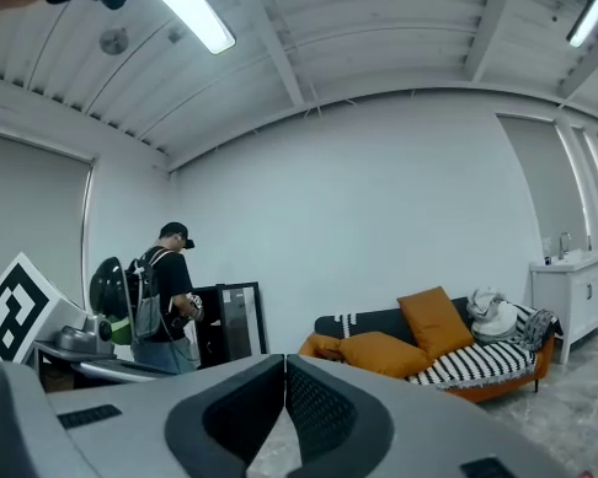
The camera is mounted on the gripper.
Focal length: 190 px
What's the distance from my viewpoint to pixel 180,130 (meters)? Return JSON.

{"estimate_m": 1.881}

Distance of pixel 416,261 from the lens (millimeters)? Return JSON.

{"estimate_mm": 1412}

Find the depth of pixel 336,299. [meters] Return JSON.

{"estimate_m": 1.536}

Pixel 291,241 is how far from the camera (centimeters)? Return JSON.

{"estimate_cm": 173.7}

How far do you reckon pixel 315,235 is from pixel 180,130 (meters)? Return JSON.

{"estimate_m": 2.030}

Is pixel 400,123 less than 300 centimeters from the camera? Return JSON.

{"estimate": true}

